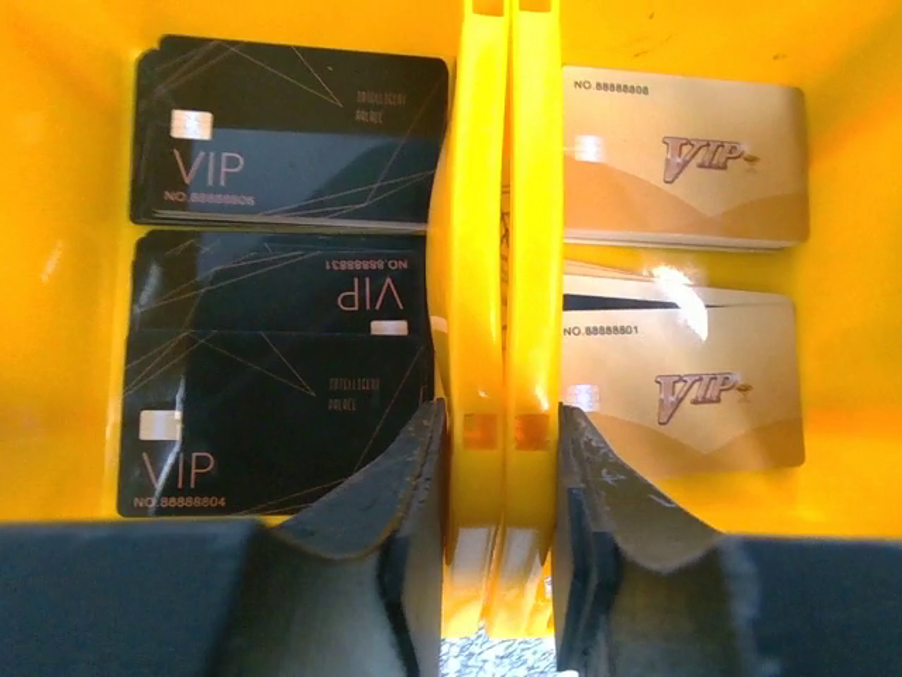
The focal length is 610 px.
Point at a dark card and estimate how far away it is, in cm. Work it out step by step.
Position in the image: (291, 133)
Edge pixels: (285, 224), (294, 46)
Span in the image = sqrt((294 - 285)**2 + (224 - 46)**2) = 178 px
True span ~ 5.6 cm
Distance from the camera = focal length * true span / span in the image = 610 * 5.6 / 178 = 19.2 cm
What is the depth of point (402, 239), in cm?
18.7
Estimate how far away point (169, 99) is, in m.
0.179
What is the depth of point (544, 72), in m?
0.122
